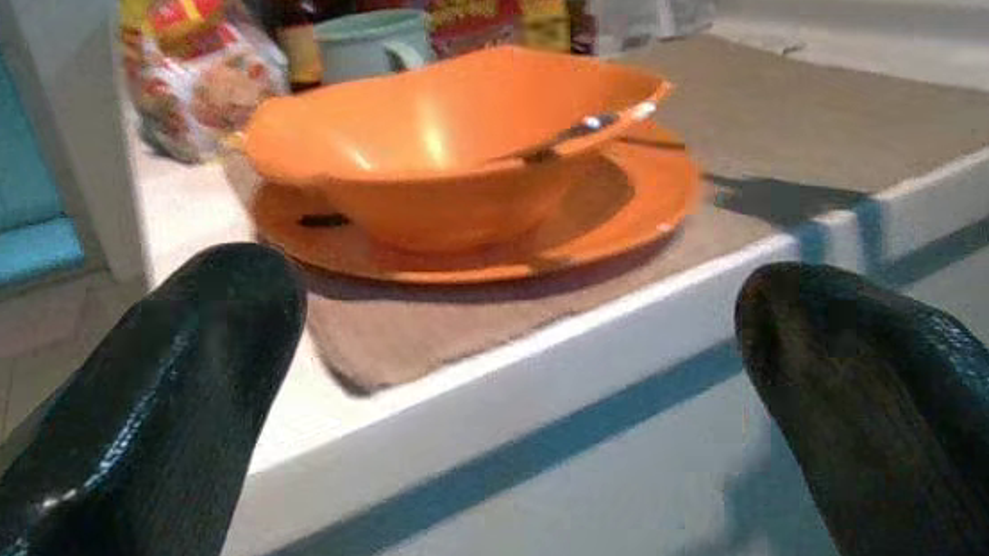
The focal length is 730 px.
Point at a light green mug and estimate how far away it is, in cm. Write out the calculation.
Pixel: (371, 43)
Endpoints: (321, 52), (427, 35)
Size in pixels = √((427 − 321)² + (52 − 35)²) = 107 px
True size ≈ 7.0 cm
Distance from the camera = focal length × true size / size in pixels = 730 × 7.0 / 107 = 47.8 cm
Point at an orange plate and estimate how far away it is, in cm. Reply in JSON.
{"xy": [637, 195], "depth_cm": 34.4}
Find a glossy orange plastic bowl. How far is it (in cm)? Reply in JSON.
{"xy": [397, 151], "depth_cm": 39.4}
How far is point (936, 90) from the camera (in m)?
0.44
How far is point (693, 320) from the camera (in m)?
0.29
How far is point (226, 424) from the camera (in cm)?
7.8
